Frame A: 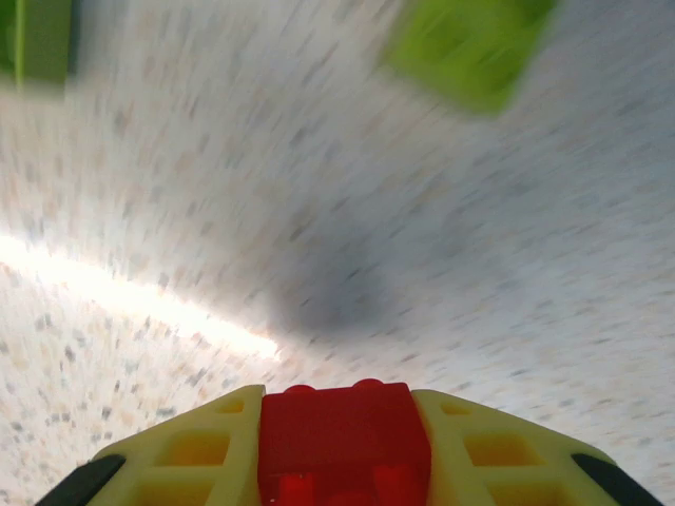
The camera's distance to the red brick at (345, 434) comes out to 7.5 cm.
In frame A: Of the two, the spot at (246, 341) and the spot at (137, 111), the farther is the spot at (246, 341).
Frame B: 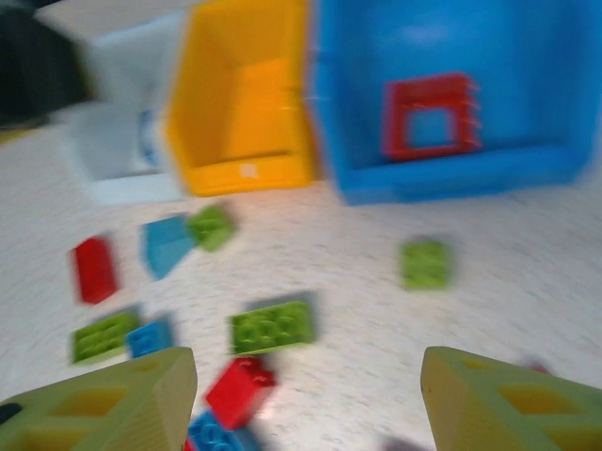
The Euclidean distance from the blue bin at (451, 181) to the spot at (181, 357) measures 20.5 cm.
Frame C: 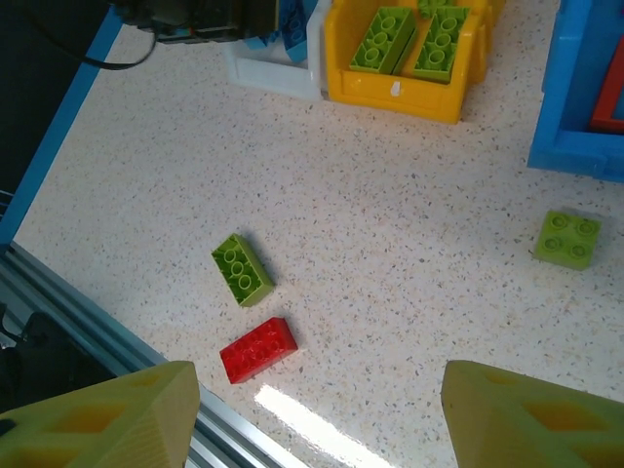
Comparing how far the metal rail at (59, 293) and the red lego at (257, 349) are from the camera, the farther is the metal rail.
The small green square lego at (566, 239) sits 25.2 cm from the camera.
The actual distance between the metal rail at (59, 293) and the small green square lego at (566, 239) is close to 55.0 cm.
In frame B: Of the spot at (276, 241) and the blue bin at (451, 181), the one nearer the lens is the blue bin at (451, 181).
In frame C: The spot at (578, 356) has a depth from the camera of 25.0 cm.
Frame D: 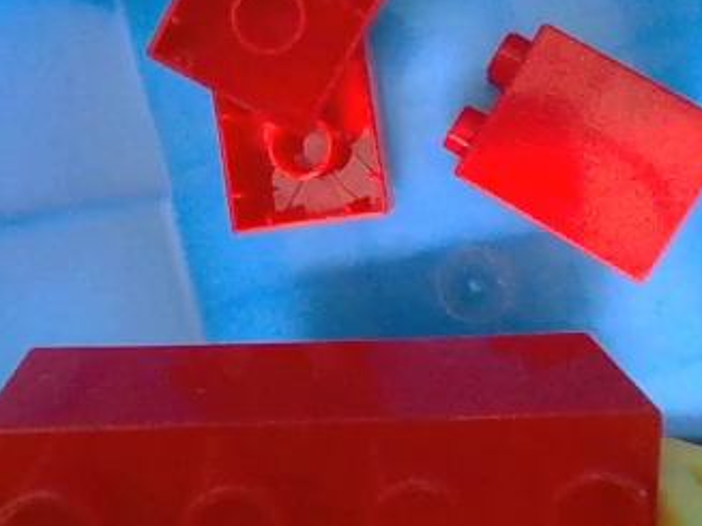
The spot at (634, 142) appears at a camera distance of 14.7 cm.
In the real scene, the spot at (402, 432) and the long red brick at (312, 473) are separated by 0.9 cm, point to point.
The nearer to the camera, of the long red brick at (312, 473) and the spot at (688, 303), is the long red brick at (312, 473).
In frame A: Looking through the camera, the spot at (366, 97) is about 11.3 cm away.
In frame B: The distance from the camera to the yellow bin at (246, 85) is 39.4 cm.
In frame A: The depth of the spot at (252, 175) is 11.4 cm.
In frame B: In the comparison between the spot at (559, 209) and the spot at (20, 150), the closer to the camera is the spot at (559, 209).
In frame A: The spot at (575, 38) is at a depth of 11.8 cm.
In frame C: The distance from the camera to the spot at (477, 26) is 25.4 cm.
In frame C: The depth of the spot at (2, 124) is 57.0 cm.
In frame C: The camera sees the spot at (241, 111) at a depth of 43.1 cm.
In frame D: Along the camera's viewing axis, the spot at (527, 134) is 15.0 cm out.
